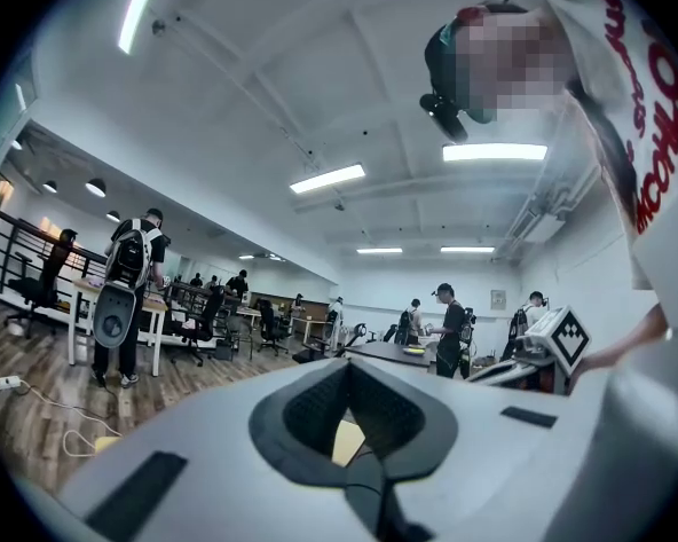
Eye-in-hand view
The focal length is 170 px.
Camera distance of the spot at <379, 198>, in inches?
around 128.7 in
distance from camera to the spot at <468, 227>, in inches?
around 138.9 in
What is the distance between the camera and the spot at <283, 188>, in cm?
around 362.7 cm
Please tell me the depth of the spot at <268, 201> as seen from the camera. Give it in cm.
around 351.7 cm
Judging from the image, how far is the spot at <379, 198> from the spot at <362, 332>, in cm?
around 257.4 cm
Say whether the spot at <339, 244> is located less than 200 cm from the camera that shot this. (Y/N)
N
